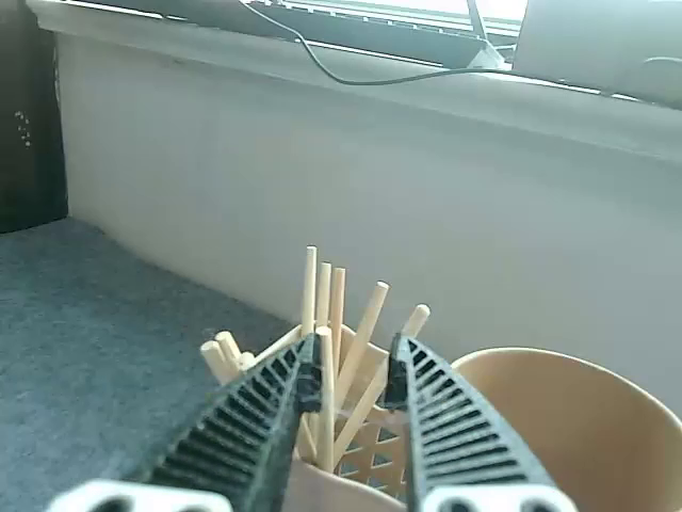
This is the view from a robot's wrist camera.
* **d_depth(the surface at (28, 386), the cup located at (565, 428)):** 20.5 centimetres
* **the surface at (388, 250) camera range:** 43.0 centimetres
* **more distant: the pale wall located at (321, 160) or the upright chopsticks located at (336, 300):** the pale wall
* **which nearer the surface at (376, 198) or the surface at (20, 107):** the surface at (376, 198)
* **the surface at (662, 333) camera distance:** 34.2 centimetres
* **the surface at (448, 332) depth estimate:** 42.5 centimetres
